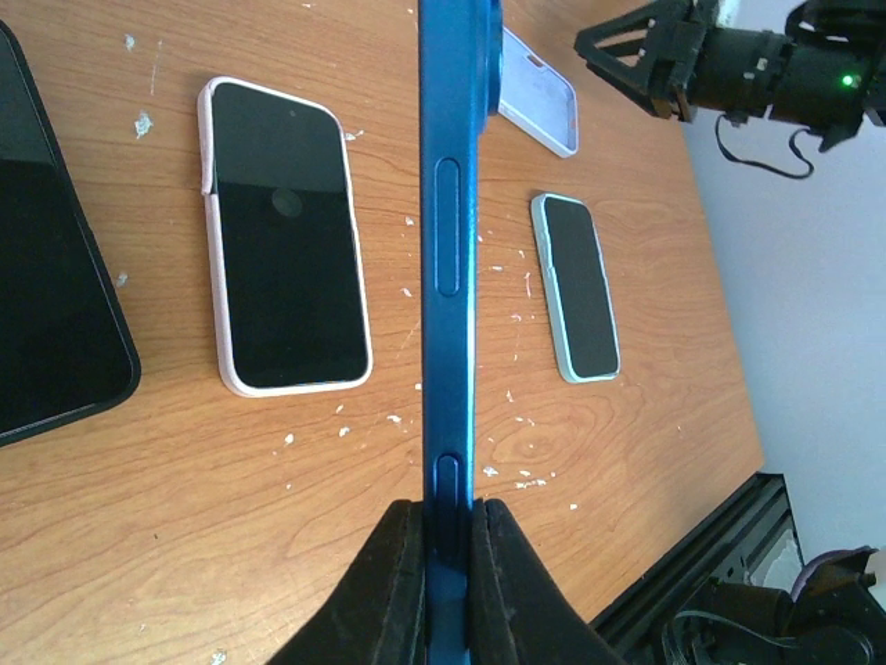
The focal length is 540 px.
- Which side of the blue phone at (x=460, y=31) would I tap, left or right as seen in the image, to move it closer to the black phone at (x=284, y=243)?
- right
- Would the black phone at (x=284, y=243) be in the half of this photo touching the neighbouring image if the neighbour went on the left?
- yes
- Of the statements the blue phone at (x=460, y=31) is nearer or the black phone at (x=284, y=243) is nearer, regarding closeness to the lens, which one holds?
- the blue phone is nearer
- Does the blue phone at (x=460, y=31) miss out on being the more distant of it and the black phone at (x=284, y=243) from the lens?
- yes
